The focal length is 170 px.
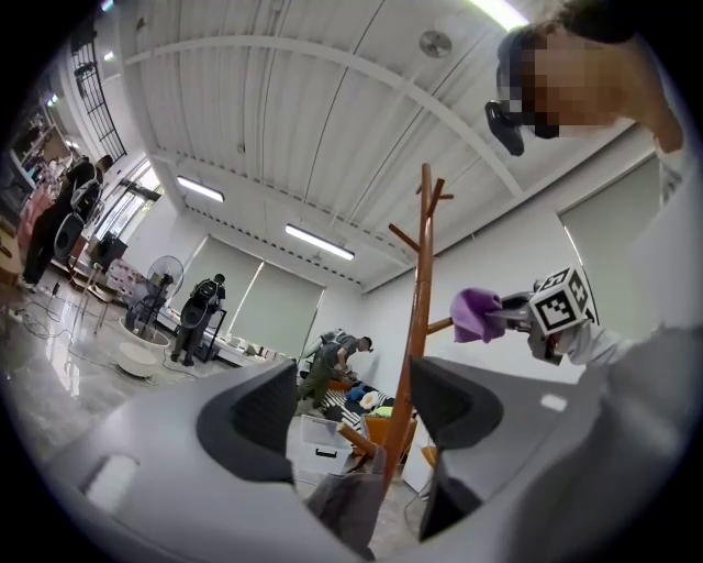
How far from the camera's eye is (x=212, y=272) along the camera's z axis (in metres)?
3.203

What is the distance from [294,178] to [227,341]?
339.1 centimetres

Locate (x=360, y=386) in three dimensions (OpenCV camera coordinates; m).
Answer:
(0.100, 1.887, 2.594)

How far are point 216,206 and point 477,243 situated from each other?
488.1 cm

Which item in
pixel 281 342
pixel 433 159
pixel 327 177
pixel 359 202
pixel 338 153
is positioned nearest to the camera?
pixel 433 159

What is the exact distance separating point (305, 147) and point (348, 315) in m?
3.550

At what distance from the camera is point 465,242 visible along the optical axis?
6.487 feet

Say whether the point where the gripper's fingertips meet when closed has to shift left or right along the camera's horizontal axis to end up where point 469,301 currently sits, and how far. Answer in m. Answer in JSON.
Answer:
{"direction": "right", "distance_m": 0.235}

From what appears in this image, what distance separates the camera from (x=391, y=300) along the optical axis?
312.9 centimetres

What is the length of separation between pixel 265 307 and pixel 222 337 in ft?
3.826

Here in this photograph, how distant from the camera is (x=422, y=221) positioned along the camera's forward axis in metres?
0.376

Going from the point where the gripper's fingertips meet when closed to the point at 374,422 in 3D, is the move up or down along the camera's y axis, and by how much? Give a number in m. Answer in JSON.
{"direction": "down", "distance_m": 1.274}

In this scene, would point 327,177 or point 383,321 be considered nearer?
point 327,177

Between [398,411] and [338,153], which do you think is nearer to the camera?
[398,411]

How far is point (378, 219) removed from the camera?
2.281 metres

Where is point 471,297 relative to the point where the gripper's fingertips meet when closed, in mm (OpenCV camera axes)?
(239, -14, 198)

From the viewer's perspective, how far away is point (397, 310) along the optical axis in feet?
9.245

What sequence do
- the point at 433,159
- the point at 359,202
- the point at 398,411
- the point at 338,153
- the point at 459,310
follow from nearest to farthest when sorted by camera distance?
1. the point at 398,411
2. the point at 459,310
3. the point at 433,159
4. the point at 338,153
5. the point at 359,202

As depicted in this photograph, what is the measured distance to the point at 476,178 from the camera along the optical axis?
4.422ft

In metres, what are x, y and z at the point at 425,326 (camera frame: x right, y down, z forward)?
(0.121, 0.081, 0.265)

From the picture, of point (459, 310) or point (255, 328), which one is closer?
point (459, 310)

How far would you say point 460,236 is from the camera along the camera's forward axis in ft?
6.063

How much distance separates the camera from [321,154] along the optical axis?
160.8 centimetres

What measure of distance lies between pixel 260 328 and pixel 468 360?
3775 mm

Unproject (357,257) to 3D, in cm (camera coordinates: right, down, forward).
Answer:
(4.9, -42.6, 331.9)

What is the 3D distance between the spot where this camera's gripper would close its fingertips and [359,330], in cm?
386.2

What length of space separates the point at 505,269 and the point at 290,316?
3.932 meters
